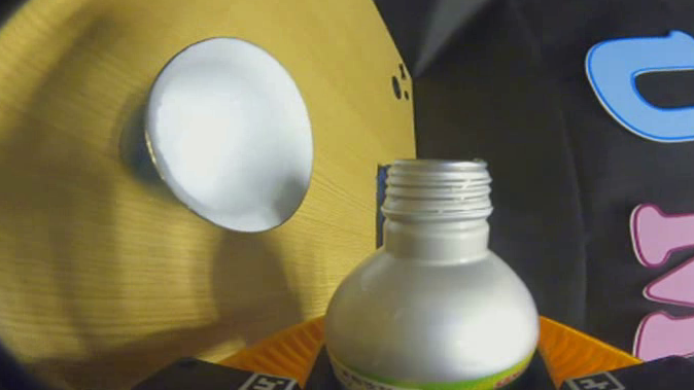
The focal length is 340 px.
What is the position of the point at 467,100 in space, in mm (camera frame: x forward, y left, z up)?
(671, -251, 237)

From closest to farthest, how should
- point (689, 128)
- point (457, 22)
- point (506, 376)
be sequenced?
point (506, 376), point (689, 128), point (457, 22)

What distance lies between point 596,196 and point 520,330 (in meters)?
0.627

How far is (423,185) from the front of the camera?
0.088 meters

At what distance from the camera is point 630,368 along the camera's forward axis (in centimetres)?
5.8

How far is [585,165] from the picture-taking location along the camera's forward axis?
54.8 centimetres

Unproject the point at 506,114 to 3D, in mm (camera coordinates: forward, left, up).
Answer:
(631, -322, 197)

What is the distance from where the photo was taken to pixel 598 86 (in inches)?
20.06

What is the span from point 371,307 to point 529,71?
2.323 feet

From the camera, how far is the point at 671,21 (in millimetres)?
384

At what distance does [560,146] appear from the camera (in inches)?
22.68

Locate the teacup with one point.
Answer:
(229,133)

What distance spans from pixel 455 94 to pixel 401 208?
2.232ft

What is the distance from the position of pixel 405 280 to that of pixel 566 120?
0.665 meters

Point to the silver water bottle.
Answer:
(431, 307)

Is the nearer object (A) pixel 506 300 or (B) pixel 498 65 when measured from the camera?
(A) pixel 506 300

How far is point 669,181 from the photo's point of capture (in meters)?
0.447

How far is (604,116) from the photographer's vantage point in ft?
1.698
